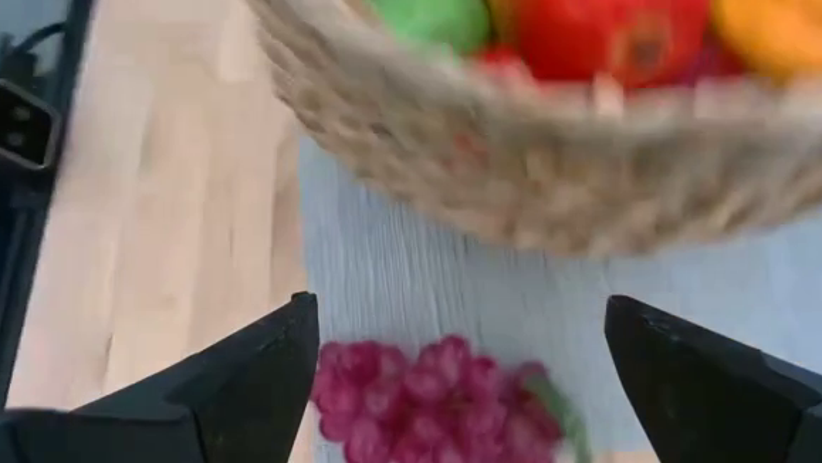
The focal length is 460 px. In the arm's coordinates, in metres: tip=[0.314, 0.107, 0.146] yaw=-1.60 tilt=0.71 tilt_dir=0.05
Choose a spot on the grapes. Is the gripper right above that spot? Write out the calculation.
Grapes: at (436, 398)
Spot straight below the gripper: (464, 356)
Offset right in the picture ≈ -0.013 m
Offset up in the picture ≈ -0.019 m
Picture right, in the arm's axes = (cos(yaw), sin(yaw)) = (cos(-1.60), sin(-1.60)) = (-0.029, -1.000)
Picture up, in the arm's axes = (-sin(yaw), cos(yaw)) = (1.000, -0.029)
Move = offset right * picture right + offset up * picture up = -0.013 * (-0.029, -1.000) + (-0.019) * (1.000, -0.029) = (-0.019, 0.014) m
New position = tip + move = (0.314, 0.107) + (-0.019, 0.014) = (0.295, 0.121) m
Distance to move = sqrt((-0.019)^2 + 0.014^2) = 0.024 m
Lined up (within 0.02 m)? 0.024 >= 0.02, so no
